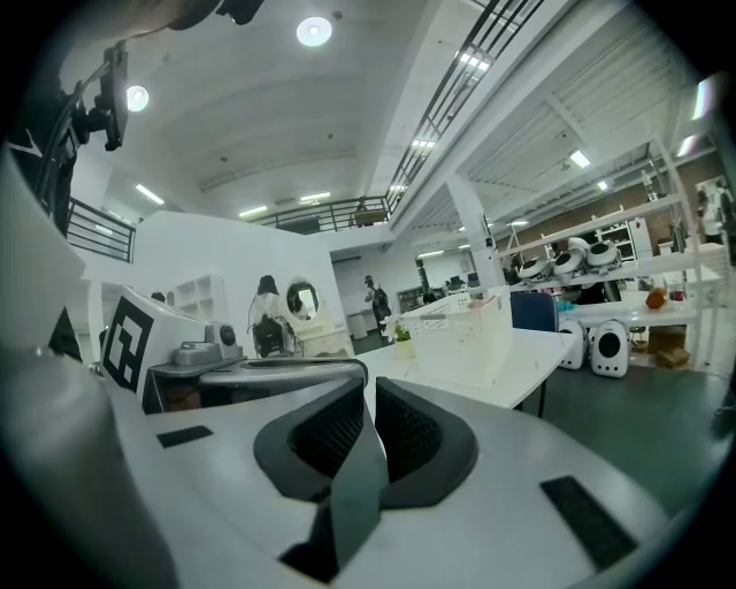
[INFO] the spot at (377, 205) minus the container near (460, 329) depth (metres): 4.1
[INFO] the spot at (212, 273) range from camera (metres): 1.9
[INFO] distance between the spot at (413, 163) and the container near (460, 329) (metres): 3.8
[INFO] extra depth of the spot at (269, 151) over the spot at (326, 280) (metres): 0.8
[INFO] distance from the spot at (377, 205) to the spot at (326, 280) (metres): 3.1
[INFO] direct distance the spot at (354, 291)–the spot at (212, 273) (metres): 3.6
